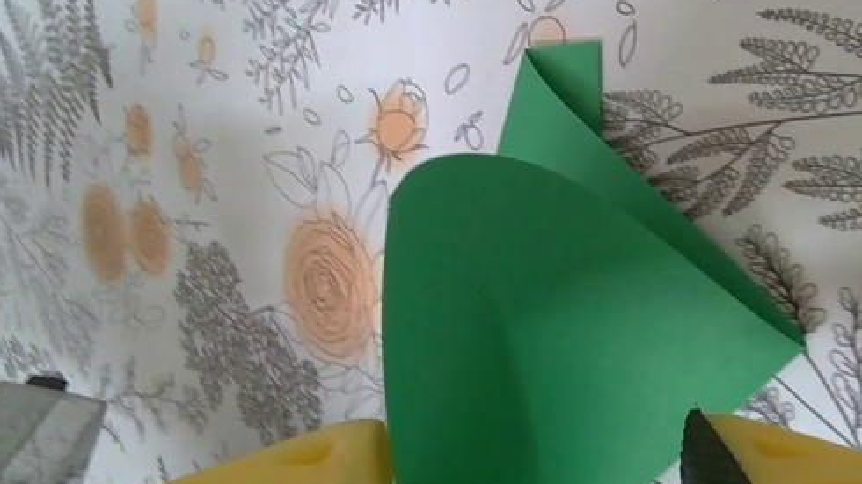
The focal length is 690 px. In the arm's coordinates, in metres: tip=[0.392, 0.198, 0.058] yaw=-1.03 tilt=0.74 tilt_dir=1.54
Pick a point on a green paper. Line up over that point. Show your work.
Green paper: pixel (569, 328)
Going straight down, the gripper lands at: (649, 383)
Gap right in the image ≈ -0.010 m
Gap up in the image ≈ 0.011 m
Image right, in the arm's axes = (cos(yaw), sin(yaw)) = (cos(-1.03), sin(-1.03)) = (0.515, -0.857)
Image up, in the arm's axes = (-sin(yaw), cos(yaw)) = (0.857, 0.515)
Move = gap right × image right + gap up × image up = -0.010 × (0.515, -0.857) + 0.011 × (0.857, 0.515) = (0.004, 0.014) m
Target = tip + move = (0.392, 0.198) + (0.004, 0.014) = (0.396, 0.212) m
Length of the move = √(0.004² + 0.014²) = 0.015 m
Already lined up (within 0.02 m)? 0.015 < 0.02, so yes
